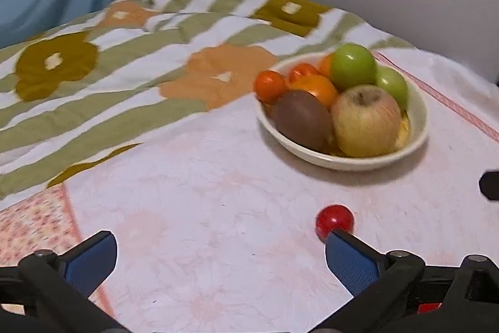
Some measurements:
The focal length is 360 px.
Q: How wide is the kiwi @ [300, 117] from the gripper's point of view? (Unit: inches) Format: JSON
A: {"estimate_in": 2.4}
Q: Using depth, how far is the green apple @ [353, 66] from the kiwi @ [300, 117]? (Unit: inches) Format: JSON
A: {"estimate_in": 3.3}
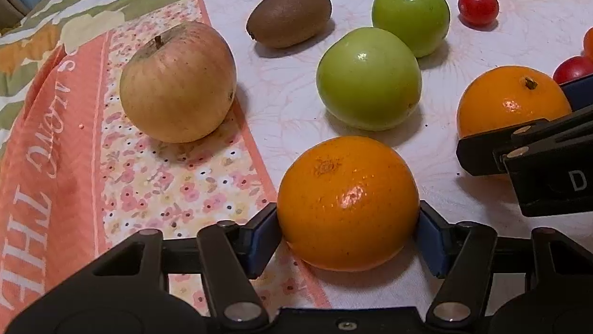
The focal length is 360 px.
Q: How wide is the green apple @ [368, 74] from the gripper's point of view? (Unit: inches) Format: JSON
A: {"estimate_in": 2.1}
Q: Using depth, how far is the green apple @ [368, 74] from the kiwi @ [296, 10]? (Unit: inches) Format: JSON
A: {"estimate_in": 4.0}
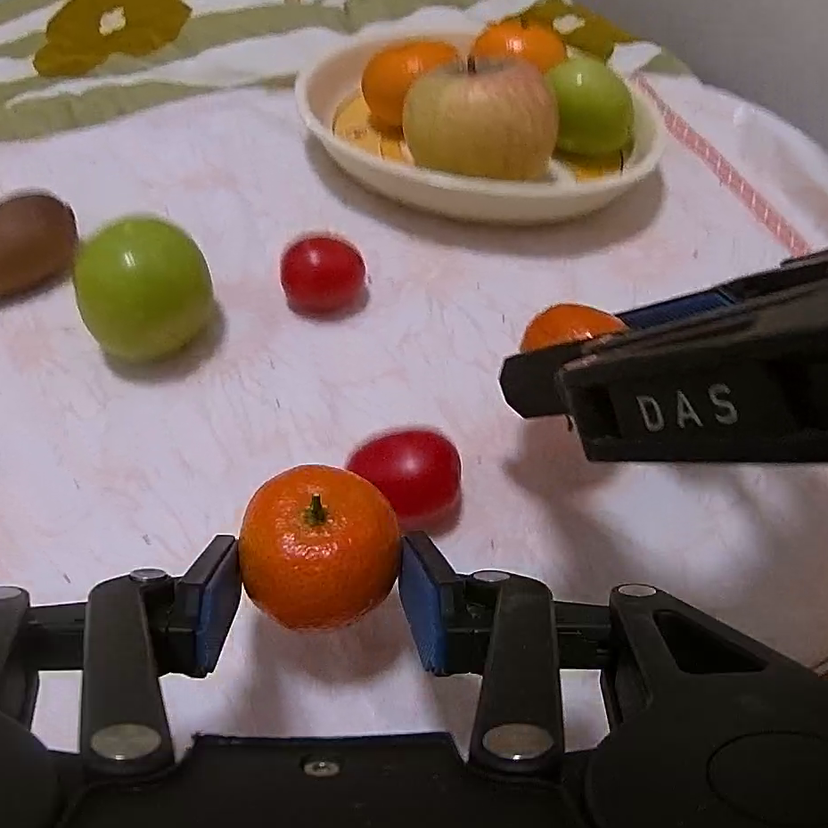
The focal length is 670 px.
Q: Using depth, how far is the green apple @ [143, 277] from the russet apple @ [484, 120]? (Unit: inches) Format: JSON
A: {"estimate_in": 6.0}
